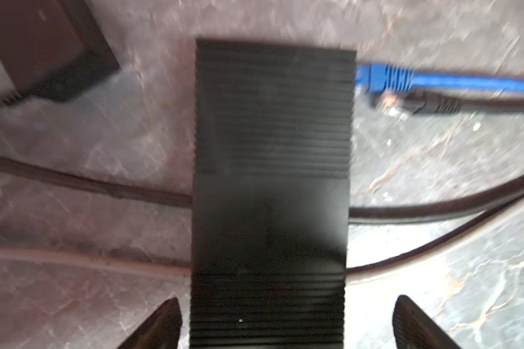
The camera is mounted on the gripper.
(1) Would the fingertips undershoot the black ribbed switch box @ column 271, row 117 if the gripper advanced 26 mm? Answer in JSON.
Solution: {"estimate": true}
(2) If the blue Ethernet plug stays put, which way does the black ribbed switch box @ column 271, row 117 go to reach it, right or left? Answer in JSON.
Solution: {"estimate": "right"}
